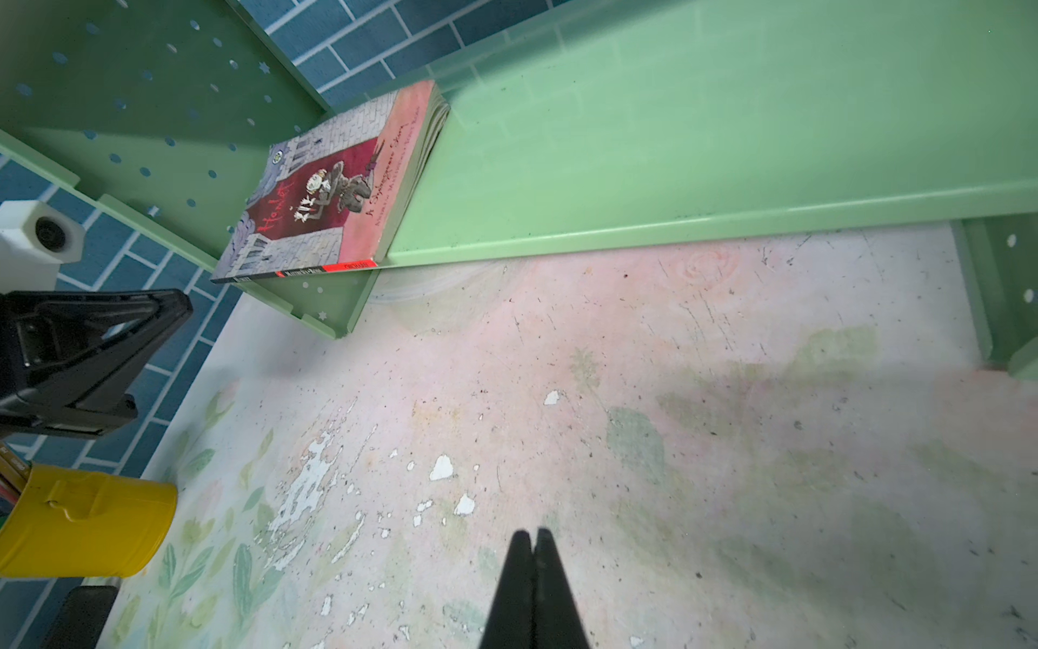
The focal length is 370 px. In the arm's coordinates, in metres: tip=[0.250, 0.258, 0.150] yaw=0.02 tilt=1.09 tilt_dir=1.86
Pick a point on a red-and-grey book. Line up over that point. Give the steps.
Red-and-grey book: at (326, 206)
Where the gripper would land: (640, 566)
Offset right in the image ≈ -0.151 m
Offset up in the image ≈ 0.203 m
Image right, in the arm's axes = (cos(yaw), sin(yaw)) = (cos(0.02), sin(0.02)) = (1.000, 0.020)
Image up, in the arm's axes = (-sin(yaw), cos(yaw)) = (-0.020, 1.000)
Move = offset right * image right + offset up * image up = -0.151 * (1.000, 0.020) + 0.203 * (-0.020, 1.000) = (-0.155, 0.200) m
Goal = tip + move = (0.250, 0.258) + (-0.155, 0.200) = (0.095, 0.458) m
Length of the move = sqrt((-0.155)^2 + 0.200^2) = 0.253 m
Lined up before the move (within 0.02 m)? 0.253 >= 0.02, so no
